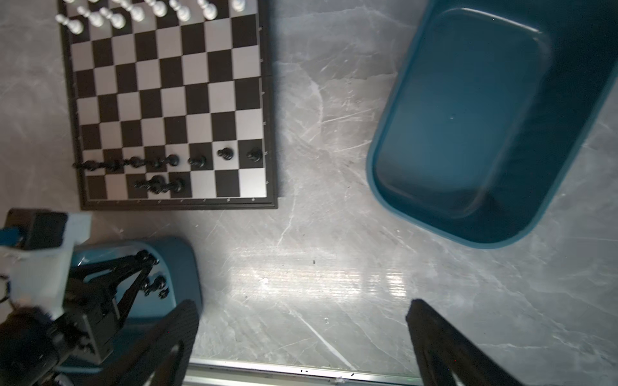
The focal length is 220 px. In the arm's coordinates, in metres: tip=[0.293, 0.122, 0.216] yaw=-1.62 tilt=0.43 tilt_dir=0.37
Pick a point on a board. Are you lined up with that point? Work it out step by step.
Board: at (174, 100)
Spot straight below the gripper: (327, 214)
Error right in the image ≈ -0.207 m
Error up in the image ≈ 0.145 m
Image right, in the arm's axes = (cos(yaw), sin(yaw)) = (cos(-1.62), sin(-1.62)) = (-0.049, -0.999)
Image up, in the arm's axes = (-sin(yaw), cos(yaw)) = (0.999, -0.049)
Move = error right × image right + error up × image up = -0.207 × (-0.049, -0.999) + 0.145 × (0.999, -0.049) = (0.155, 0.200) m
Goal = tip + move = (0.293, 0.122) + (0.155, 0.200) = (0.448, 0.322) m
Length of the move = √(0.155² + 0.200²) = 0.253 m
Lined up (within 0.02 m)? 0.253 ≥ 0.02, so no
